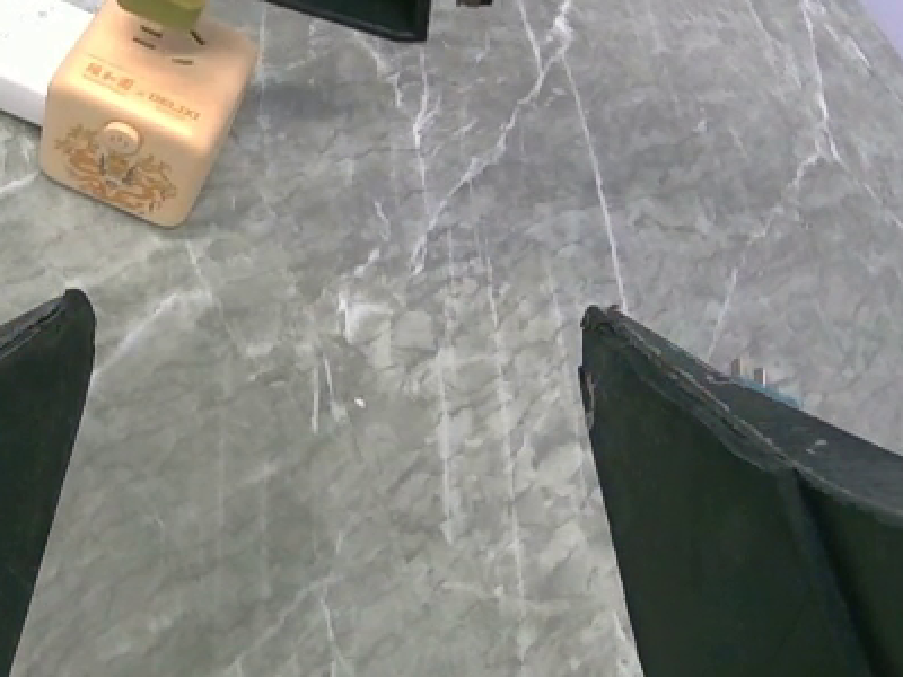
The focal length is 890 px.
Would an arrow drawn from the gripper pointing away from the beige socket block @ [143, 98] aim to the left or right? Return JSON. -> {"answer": "right"}
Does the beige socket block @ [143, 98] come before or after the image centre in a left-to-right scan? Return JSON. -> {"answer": "before"}
